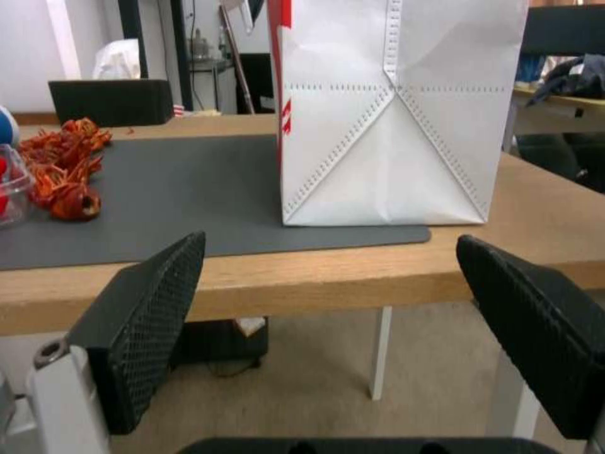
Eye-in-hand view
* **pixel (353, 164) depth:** 281 mm
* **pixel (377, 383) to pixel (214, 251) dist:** 1098 mm
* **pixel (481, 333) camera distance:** 1514 mm
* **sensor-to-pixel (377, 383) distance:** 1206 mm
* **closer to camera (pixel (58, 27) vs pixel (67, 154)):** pixel (67, 154)
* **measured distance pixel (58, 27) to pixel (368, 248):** 862 mm
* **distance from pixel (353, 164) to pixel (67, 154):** 379 mm
